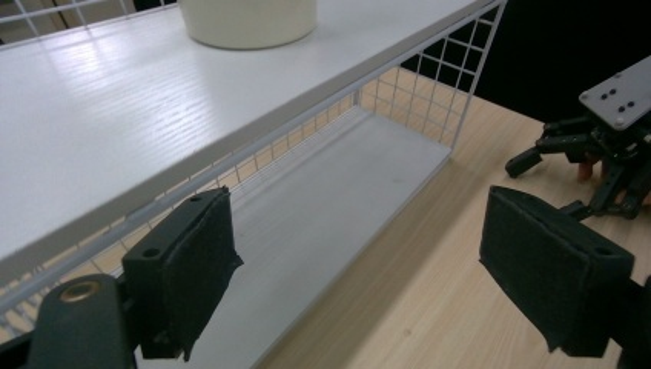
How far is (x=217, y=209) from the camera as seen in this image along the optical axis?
0.282ft

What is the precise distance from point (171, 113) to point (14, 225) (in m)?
0.06

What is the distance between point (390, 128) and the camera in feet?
1.46

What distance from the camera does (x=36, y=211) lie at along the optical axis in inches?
3.75

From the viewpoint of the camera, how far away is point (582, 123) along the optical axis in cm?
35.6

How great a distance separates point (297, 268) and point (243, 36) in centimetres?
19.8

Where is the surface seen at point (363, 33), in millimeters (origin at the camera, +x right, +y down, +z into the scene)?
(22, -89, 194)

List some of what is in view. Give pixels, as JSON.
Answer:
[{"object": "rack", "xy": [415, 93]}]

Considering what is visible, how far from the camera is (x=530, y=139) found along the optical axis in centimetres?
46.1

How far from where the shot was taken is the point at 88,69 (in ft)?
0.51

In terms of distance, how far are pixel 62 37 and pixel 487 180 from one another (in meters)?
0.41

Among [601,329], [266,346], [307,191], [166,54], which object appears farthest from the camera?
[307,191]

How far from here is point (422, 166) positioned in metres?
0.39

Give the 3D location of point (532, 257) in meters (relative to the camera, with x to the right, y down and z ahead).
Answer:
(0.047, 0.017, 0.076)

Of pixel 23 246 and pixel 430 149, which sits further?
pixel 430 149

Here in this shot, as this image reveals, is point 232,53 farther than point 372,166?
No

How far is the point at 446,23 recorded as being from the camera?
8.79 inches

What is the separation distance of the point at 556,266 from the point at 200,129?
0.381 ft
